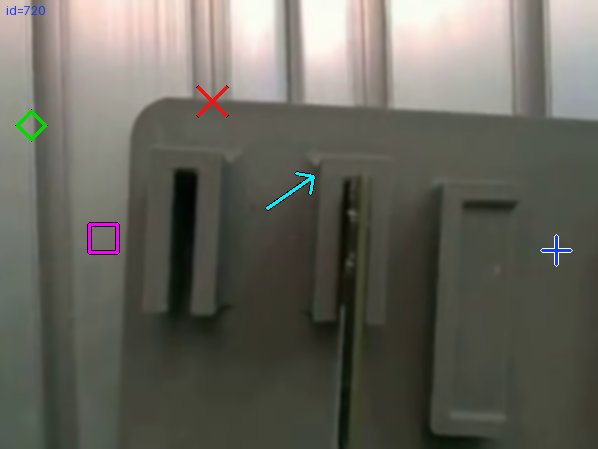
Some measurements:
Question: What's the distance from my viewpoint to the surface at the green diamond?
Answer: Approximately 0.197 meters

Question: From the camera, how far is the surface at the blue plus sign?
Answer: Approximately 0.191 meters

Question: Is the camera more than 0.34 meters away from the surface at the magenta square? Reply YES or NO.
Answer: NO

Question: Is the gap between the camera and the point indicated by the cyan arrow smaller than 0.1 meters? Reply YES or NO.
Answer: NO

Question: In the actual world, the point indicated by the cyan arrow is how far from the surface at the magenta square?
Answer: Approximately 0.054 meters

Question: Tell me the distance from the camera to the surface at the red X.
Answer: Approximately 0.193 meters

